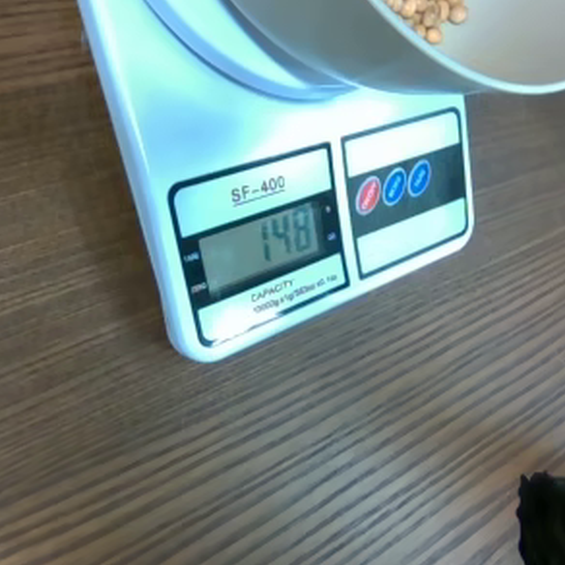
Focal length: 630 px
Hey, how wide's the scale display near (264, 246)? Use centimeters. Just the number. 1.8
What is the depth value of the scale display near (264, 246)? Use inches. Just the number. 8.4
